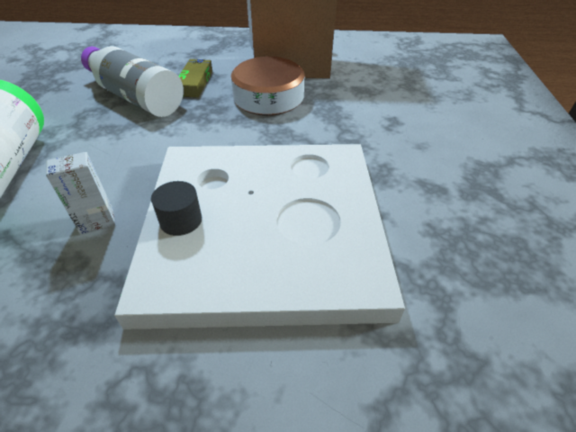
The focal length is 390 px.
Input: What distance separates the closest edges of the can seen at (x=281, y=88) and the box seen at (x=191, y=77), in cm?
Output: 4cm.
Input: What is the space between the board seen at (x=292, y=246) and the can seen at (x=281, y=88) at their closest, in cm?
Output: 8cm.
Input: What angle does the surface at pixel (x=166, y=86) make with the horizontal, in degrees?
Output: 90°.
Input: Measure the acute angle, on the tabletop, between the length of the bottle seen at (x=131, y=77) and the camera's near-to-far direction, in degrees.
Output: 52°.
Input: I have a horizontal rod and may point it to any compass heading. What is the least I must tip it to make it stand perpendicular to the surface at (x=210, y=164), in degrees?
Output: 89°.
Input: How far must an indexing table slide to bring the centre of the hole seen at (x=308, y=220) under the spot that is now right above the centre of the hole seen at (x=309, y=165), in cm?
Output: 7cm.
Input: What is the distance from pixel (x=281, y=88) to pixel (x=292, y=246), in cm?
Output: 21cm.
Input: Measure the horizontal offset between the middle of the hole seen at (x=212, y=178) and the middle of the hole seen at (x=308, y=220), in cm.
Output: 10cm.
